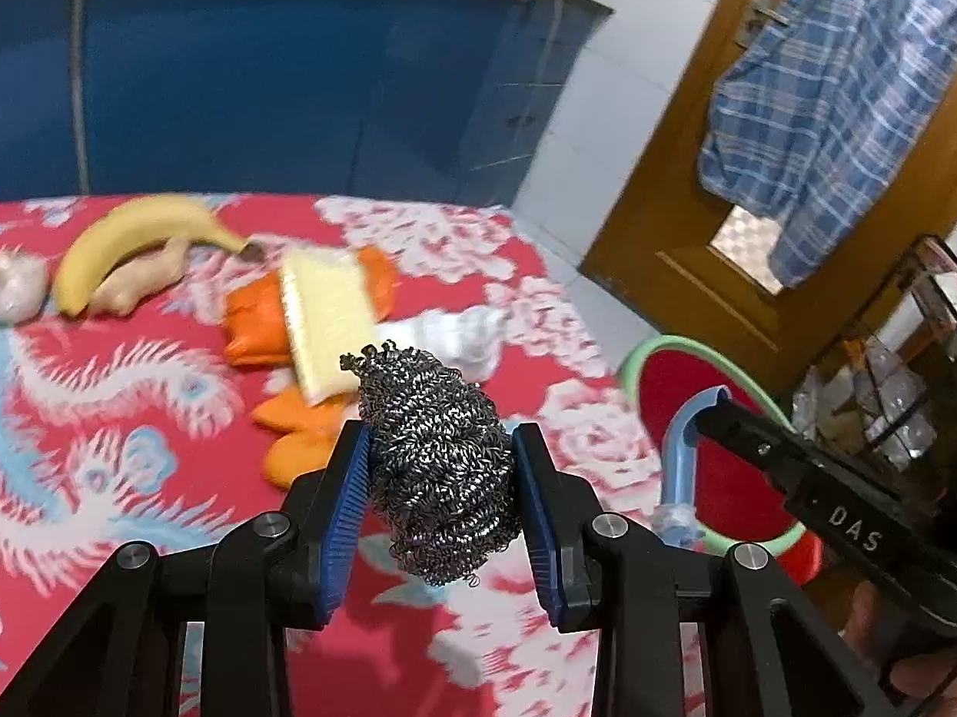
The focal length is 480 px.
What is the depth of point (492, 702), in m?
0.170
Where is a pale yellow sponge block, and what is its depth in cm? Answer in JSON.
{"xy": [328, 317], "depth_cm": 25.9}
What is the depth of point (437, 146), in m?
0.973
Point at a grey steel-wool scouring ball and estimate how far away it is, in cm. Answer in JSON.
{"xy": [438, 456], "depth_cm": 10.7}
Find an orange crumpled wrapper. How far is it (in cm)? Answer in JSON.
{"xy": [254, 336], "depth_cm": 25.7}
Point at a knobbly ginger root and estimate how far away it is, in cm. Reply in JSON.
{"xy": [146, 283], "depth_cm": 27.2}
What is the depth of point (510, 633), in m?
0.200
